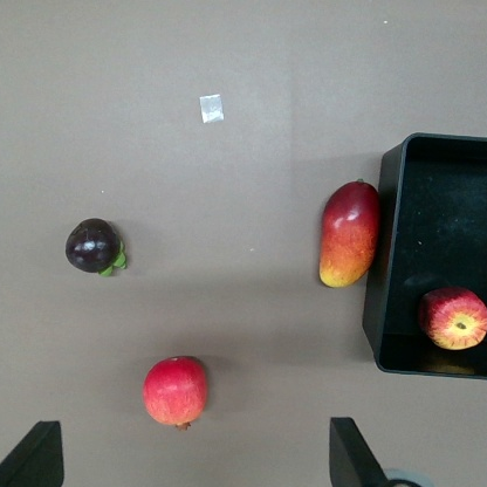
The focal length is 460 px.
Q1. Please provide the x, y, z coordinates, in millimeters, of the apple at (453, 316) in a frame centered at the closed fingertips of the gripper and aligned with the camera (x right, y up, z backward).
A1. (257, -2, -327)

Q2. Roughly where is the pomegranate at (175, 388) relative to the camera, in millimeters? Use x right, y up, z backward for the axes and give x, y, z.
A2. (-60, -150, -521)

